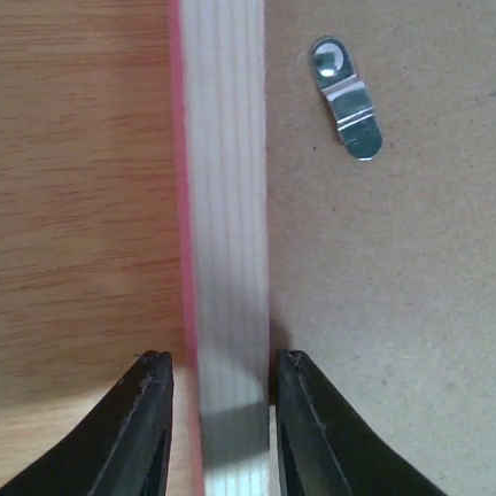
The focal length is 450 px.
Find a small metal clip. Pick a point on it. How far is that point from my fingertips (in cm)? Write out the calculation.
Where the fingertips would meet: at (224, 376), depth ≈ 9.5 cm
Small metal clip: at (341, 85), depth ≈ 9.6 cm
Forward = object depth - fingertip depth = 9.6 - 9.5 = 0.1 cm
Right of the fingertips ≈ 2.5 cm
Down from the fingertips ≈ -6.2 cm
Total distance = √(forward² + right² + down²) = √(0.1² + 2.5² + (-6.2)²) = 6.7 cm
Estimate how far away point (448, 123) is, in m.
0.103
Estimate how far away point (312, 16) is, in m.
0.092
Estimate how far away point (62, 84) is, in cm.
8.8
